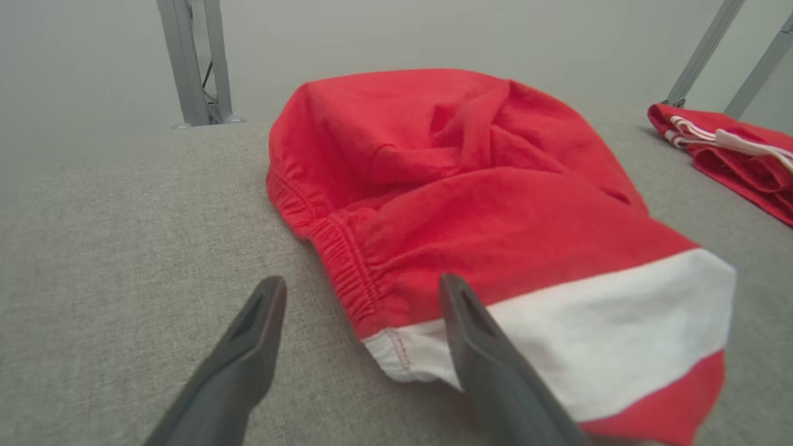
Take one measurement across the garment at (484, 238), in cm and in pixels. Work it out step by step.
True span: about 19.4 cm
Endpoints: (267, 181), (730, 303)
Apparent span = sqrt((730 - 267)^2 + (303 - 181)^2) = 479 px
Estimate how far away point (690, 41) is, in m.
0.78
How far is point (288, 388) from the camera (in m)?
0.14
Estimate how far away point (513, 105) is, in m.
0.15
